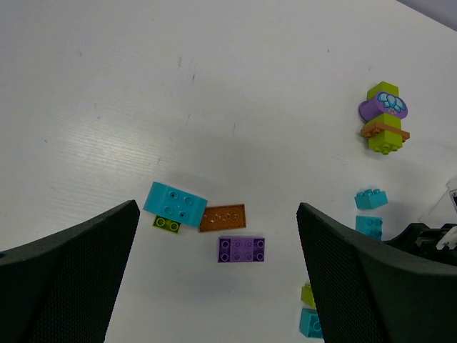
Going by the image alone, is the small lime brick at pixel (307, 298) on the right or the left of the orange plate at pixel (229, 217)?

right

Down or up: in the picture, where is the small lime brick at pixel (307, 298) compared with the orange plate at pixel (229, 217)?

down

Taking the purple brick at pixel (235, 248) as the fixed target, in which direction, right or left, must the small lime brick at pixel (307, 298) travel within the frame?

left

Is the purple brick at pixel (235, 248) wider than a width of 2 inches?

nope

